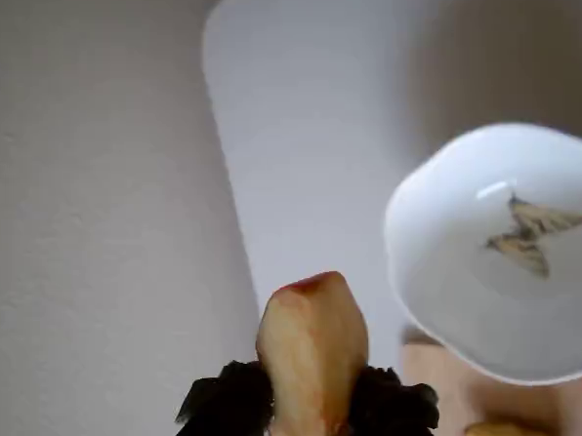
Depth reading at the spot at pixel [251, 281]?
=> 391 mm
I want to know how far the spot at pixel [240, 299] is from the spot at pixel [202, 343].
=> 64 mm
What is the depth value of the spot at pixel [54, 296]?
=> 296 mm
Work out how far the spot at pixel [465, 54] is from the camera's viewpoint.
=> 219 mm
Estimate the distance from the camera to the spot at pixel [202, 343].
=> 365 mm
Which one is closer up, the spot at pixel [311, 94] or the spot at pixel [240, 299]?
=> the spot at pixel [311, 94]
Guess how far the spot at pixel [17, 400] is from the lens.
=> 281 mm
